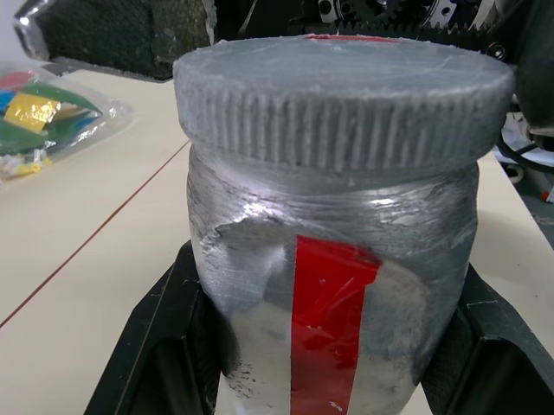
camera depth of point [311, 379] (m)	0.062
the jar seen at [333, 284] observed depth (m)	0.053
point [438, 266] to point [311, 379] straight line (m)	0.030
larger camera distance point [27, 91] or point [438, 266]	point [27, 91]
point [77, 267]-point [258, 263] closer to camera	point [258, 263]
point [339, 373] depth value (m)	0.060
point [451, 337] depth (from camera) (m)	0.062
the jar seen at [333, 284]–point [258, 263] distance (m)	0.012
